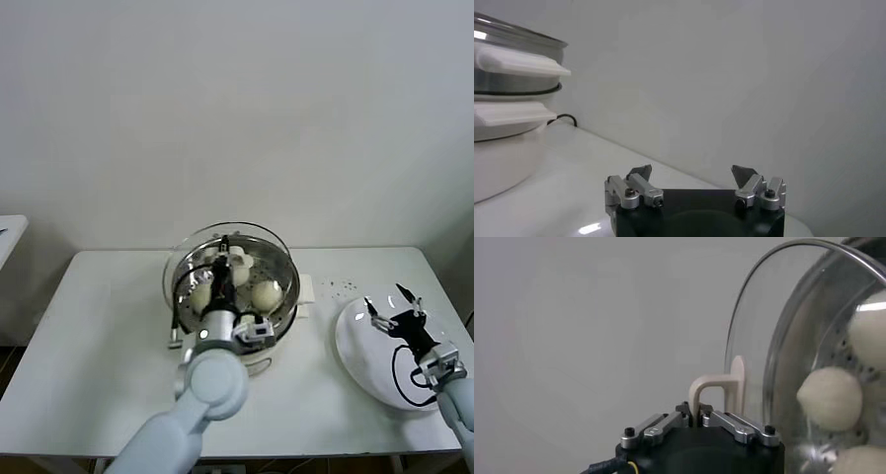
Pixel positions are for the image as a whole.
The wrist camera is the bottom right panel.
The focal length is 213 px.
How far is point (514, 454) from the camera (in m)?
0.584
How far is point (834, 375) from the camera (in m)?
0.262
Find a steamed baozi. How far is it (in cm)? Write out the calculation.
Location: (830, 398)
Edge pixels: (814, 423), (850, 373)
Size in the image = √((850 - 814)² + (423 - 373)²) = 62 px
Actual size ≈ 7.6 cm
Distance from the camera = focal length × actual size / size in the image = 213 × 7.6 / 62 = 26.1 cm
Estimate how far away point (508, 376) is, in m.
0.569
